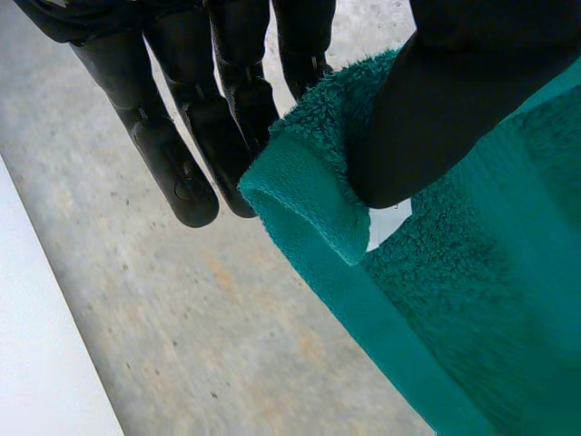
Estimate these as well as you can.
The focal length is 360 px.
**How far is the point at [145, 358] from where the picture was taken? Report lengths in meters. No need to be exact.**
0.51 m.

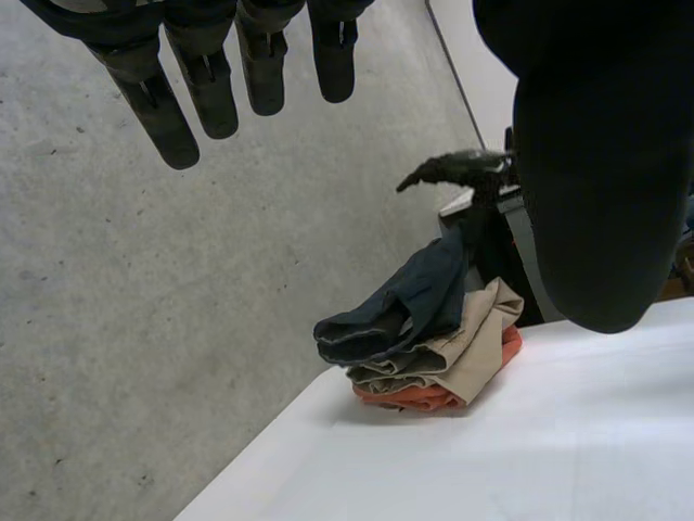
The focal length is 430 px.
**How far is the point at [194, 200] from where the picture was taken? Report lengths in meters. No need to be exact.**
0.81 m.

